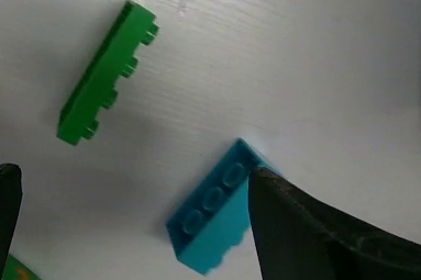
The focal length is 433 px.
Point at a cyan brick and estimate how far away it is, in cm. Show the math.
Pixel: (213, 216)
Opposite edges: (178, 259), (264, 160)
Size in the image = sqrt((264 - 178)**2 + (259 - 160)**2) = 131 px
Physical size ~ 6.3 cm
Distance = focal length * physical size / size in the image = 433 * 6.3 / 131 = 20.8 cm
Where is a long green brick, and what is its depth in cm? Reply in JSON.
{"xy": [106, 73], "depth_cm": 17.5}
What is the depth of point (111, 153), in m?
0.22
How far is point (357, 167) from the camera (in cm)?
24.3
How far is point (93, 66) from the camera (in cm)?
18.3
